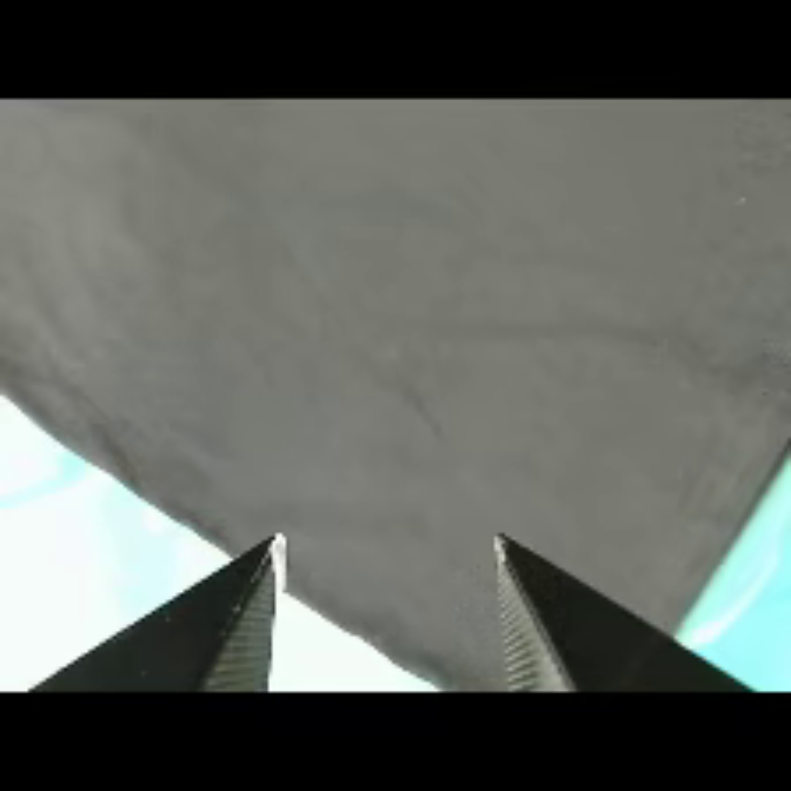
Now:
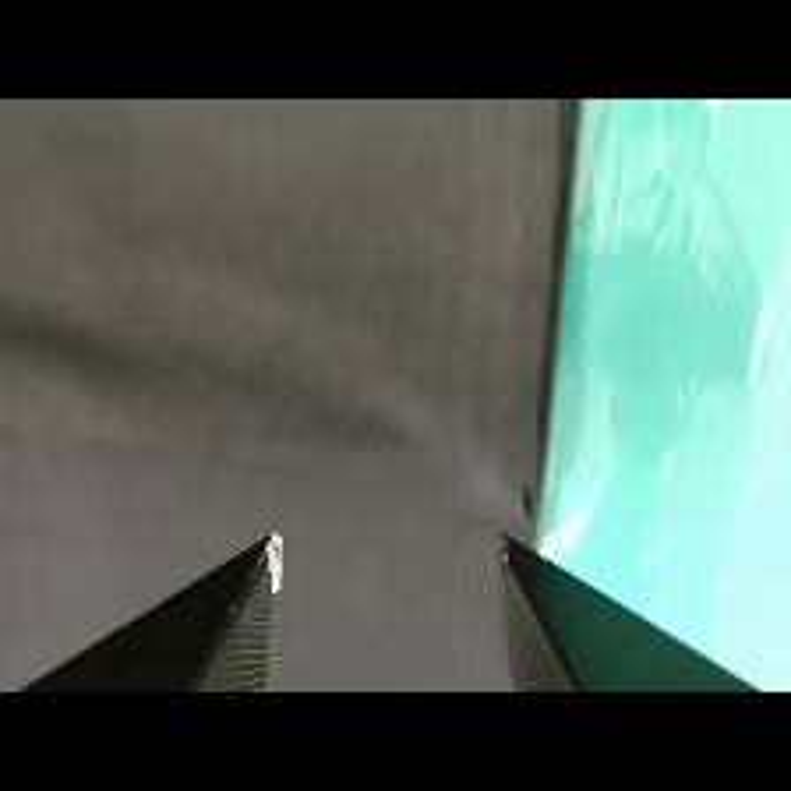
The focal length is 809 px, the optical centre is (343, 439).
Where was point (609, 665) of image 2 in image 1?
on the gripper
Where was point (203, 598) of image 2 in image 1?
on the gripper
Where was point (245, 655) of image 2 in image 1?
on the gripper
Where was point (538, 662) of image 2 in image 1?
on the gripper
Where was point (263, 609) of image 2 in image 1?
on the gripper
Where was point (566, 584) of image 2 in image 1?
on the gripper
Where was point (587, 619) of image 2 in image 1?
on the gripper
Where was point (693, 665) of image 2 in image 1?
on the gripper
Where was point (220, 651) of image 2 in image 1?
on the gripper
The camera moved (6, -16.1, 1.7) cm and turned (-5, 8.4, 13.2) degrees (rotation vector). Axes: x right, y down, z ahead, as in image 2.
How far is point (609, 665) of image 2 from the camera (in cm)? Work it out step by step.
Match in image 1: it moves with the camera, so can't triangulate
Depth: about 10.8 cm
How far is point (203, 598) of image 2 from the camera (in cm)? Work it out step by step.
Match in image 1: it moves with the camera, so can't triangulate
Depth: about 13.3 cm
